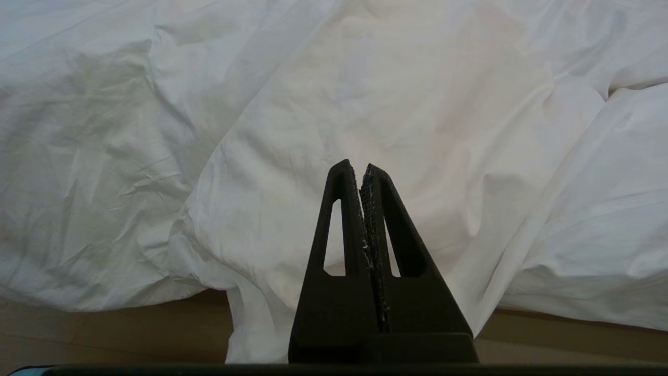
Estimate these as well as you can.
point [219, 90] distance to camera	0.321 m
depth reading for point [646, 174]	0.258 m
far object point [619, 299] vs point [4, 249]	point [4, 249]
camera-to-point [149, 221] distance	0.341 m
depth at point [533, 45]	0.323 m
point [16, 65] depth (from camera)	0.310 m
